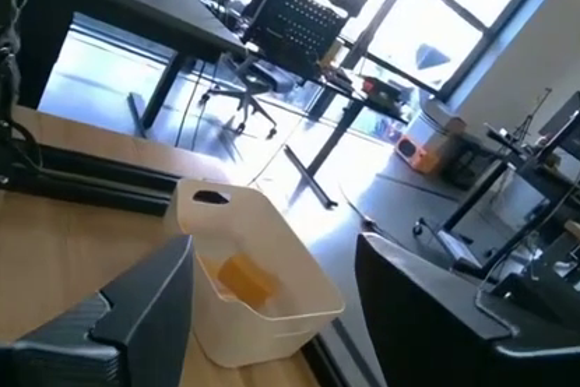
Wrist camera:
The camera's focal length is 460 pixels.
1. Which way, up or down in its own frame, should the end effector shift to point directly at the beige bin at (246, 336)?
down
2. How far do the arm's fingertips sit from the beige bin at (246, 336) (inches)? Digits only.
12.6
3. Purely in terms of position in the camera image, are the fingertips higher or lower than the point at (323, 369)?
higher
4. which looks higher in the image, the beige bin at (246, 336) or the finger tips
the finger tips
